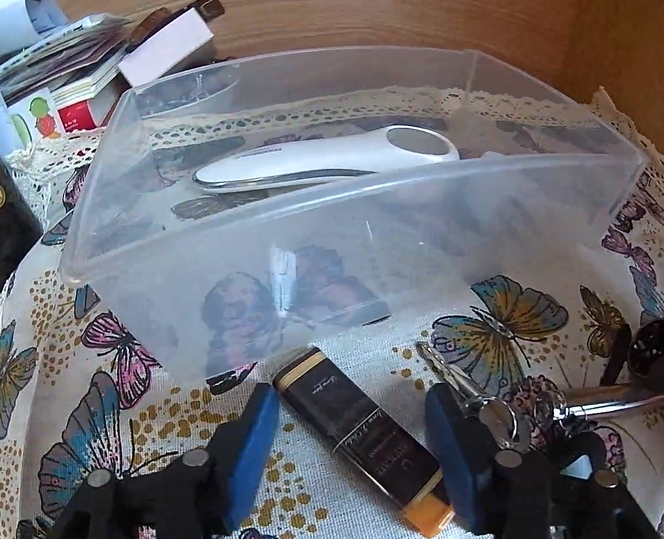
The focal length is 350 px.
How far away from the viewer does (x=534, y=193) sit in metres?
0.11

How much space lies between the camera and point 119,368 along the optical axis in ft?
0.41

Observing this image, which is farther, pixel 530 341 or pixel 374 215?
pixel 530 341

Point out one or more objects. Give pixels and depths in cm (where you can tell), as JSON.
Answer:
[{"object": "chrome cylinder", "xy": [605, 397], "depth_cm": 10.2}, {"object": "clear plastic bin", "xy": [296, 235]}, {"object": "orange cap", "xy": [429, 514], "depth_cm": 8.5}]

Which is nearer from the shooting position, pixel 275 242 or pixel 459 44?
pixel 275 242

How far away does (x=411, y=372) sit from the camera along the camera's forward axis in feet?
0.41

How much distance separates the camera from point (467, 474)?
6.6 centimetres

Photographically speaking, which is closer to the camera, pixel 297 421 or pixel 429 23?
pixel 297 421

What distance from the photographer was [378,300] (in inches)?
5.14

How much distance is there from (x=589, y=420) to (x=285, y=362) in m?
0.13

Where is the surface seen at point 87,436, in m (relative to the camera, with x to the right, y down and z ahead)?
(-0.102, 0.064, 0.103)

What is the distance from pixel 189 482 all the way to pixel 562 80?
545mm

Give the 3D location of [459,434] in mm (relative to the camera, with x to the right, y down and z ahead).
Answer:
(34, 44, 80)

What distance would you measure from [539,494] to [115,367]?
0.16 meters

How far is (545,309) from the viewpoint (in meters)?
0.14

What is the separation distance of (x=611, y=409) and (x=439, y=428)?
85 mm

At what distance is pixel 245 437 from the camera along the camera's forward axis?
3.34 inches

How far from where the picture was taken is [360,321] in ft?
0.45
